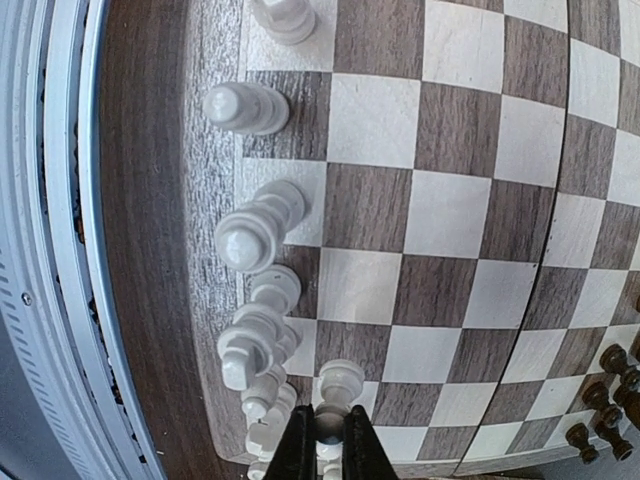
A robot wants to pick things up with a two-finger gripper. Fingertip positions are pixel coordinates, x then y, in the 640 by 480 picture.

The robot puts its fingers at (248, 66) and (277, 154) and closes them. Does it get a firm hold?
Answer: Yes

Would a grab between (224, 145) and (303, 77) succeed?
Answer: Yes

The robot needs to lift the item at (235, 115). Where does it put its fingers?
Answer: [[226, 68], [300, 156]]

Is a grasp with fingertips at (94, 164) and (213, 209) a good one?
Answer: No

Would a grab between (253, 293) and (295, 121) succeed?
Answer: No

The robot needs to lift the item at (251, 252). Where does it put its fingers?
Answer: [[225, 190], [316, 234]]

